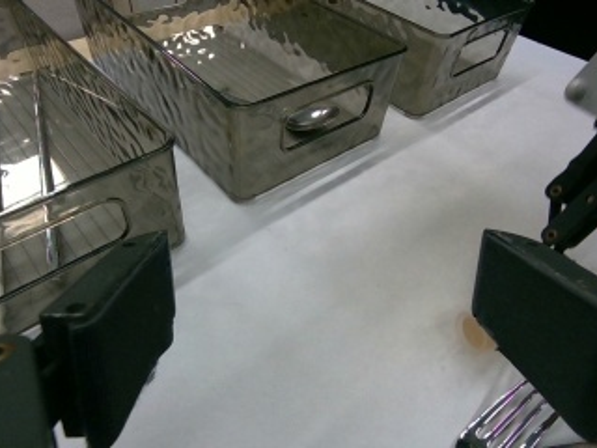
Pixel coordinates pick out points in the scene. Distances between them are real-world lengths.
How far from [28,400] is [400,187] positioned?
28.1 centimetres

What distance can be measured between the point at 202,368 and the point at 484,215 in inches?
8.57

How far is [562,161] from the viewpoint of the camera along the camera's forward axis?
346 millimetres

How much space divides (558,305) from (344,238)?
0.646 ft

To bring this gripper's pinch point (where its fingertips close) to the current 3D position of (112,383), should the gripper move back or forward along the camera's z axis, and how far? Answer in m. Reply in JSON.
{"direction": "back", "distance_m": 0.045}

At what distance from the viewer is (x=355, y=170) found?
31.2 centimetres

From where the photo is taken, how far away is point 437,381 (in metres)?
0.205

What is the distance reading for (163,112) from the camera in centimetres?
30.6

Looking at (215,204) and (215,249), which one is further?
(215,204)

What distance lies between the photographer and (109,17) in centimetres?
30.9

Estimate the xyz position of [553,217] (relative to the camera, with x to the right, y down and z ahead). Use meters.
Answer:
(0.130, -0.003, 0.207)

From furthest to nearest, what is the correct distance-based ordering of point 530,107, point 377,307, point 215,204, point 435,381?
point 530,107 > point 215,204 > point 377,307 > point 435,381

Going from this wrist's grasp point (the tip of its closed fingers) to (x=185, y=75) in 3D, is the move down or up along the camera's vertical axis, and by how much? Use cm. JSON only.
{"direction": "up", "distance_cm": 9.9}

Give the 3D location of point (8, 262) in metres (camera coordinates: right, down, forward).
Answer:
(-0.165, 0.022, 0.226)

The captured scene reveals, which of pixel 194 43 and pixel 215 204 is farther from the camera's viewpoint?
pixel 194 43

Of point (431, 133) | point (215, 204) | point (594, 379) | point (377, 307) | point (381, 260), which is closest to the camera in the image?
point (594, 379)

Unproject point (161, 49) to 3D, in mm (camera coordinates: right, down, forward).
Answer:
(-90, -115, 264)

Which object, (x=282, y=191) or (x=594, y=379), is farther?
(x=282, y=191)

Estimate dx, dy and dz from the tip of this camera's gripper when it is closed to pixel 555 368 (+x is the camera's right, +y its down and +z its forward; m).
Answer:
(0.037, 0.018, -0.042)

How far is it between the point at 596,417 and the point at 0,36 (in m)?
0.441

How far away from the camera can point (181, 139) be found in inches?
11.80

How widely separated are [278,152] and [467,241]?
140mm

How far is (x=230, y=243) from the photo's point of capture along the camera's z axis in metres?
0.254

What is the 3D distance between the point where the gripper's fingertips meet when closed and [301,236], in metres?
0.150

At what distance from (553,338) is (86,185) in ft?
0.576

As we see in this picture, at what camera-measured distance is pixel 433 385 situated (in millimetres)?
204

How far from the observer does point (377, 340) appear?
0.716 ft
